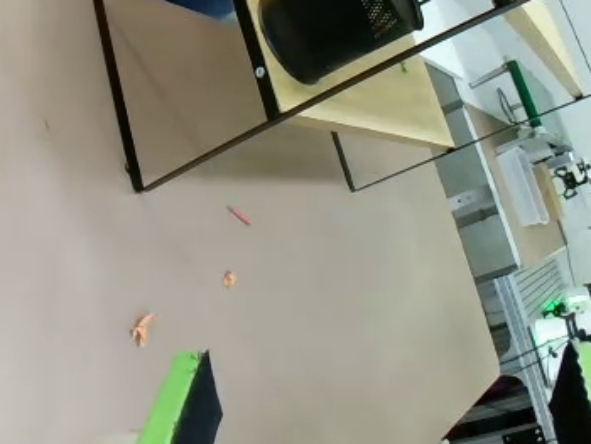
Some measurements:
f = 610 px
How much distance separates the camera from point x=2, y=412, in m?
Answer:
About 0.360 m from the camera.
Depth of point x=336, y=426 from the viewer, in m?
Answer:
Roughly 0.688 m.
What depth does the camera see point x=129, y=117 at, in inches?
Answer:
Approximately 23.0 in.
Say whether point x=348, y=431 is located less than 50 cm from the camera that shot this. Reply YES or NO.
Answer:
NO
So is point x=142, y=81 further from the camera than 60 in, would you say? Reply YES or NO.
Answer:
NO
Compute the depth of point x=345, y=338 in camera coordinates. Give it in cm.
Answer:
79.1 cm, roughly.
